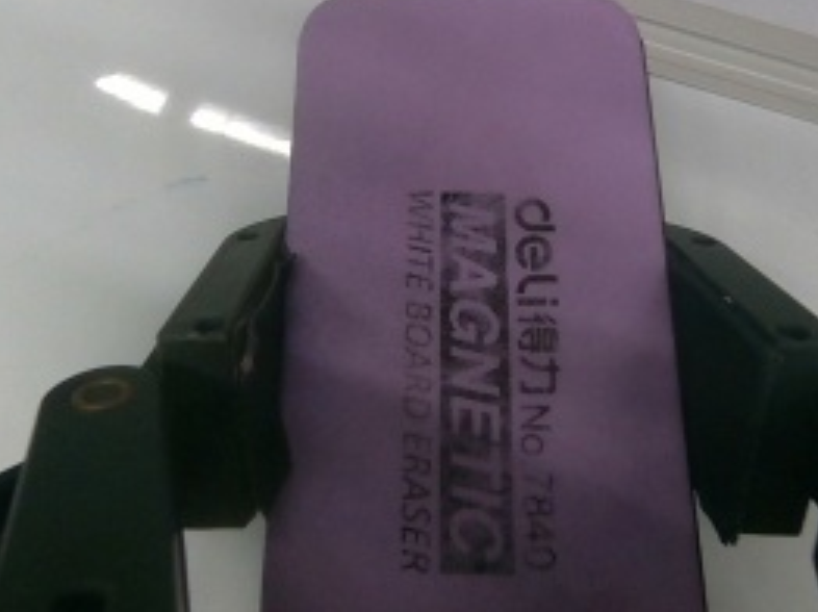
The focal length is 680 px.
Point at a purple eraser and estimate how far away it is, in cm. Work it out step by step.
Location: (485, 494)
Endpoints: (288, 301), (666, 301)
Size in pixels = 666 - 288 = 378 px
Physical size: about 4.4 cm
Distance from the camera = focal length * physical size / size in pixels = 680 * 4.4 / 378 = 7.9 cm
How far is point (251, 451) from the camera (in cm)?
7.0
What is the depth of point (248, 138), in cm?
12.5
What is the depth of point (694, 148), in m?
0.125
